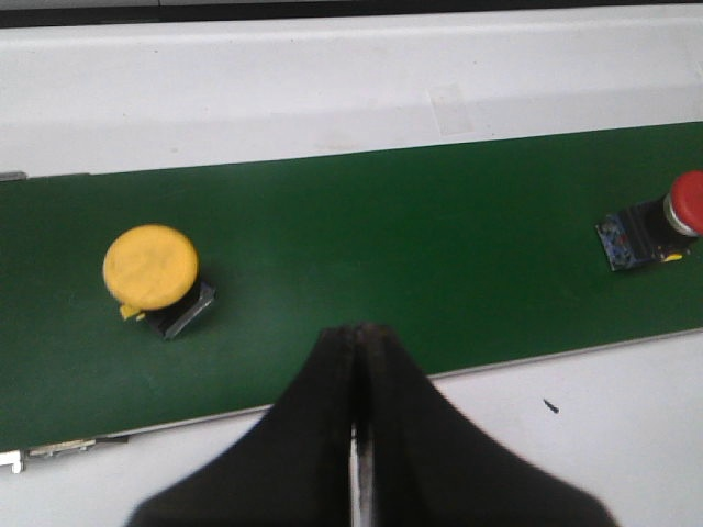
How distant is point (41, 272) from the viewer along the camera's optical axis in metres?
0.29

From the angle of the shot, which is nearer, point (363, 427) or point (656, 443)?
point (363, 427)

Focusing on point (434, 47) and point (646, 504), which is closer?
point (646, 504)

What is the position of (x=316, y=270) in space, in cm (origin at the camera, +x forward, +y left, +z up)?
(31.8, 2.1, -1.9)

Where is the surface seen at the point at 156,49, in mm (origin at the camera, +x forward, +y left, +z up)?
(425, 154, 148)

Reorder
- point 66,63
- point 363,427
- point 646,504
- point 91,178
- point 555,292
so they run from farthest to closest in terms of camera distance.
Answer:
point 66,63 → point 646,504 → point 555,292 → point 91,178 → point 363,427

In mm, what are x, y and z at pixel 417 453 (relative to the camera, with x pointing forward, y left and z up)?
(69, -8, -27)

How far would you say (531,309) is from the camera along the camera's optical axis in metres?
0.33

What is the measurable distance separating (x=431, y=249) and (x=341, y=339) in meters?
0.23

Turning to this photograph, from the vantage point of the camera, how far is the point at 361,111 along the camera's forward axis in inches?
17.20

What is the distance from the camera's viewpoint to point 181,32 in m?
0.43

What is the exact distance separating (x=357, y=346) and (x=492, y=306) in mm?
231

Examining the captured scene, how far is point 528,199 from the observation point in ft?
1.17

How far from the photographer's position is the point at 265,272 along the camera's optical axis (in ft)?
1.02

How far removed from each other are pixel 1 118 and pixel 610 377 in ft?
1.56

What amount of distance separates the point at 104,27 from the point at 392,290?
0.31m

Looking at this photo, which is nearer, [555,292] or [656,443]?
[555,292]

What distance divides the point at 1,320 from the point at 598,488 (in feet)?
1.25

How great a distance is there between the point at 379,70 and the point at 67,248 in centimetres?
27.8

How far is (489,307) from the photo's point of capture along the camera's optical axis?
1.073ft

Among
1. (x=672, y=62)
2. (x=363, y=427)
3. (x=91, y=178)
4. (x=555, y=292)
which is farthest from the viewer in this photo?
(x=672, y=62)

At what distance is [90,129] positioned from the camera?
39.3cm

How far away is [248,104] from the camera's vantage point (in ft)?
1.39
